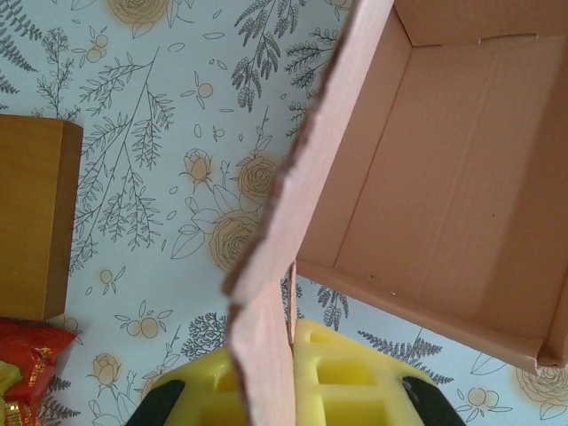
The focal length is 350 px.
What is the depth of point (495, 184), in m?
0.157
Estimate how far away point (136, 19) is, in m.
0.219
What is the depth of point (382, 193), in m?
0.187
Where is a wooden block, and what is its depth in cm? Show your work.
Location: (32, 222)
Endpoints: (41, 118), (41, 319)
Size in the image = 319 - 118 = 201 px
Actual size ≈ 11.9 cm
Distance from the camera = focal length × actual size / size in the image = 350 × 11.9 / 201 = 20.7 cm
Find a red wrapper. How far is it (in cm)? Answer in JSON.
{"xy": [25, 371], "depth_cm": 19.1}
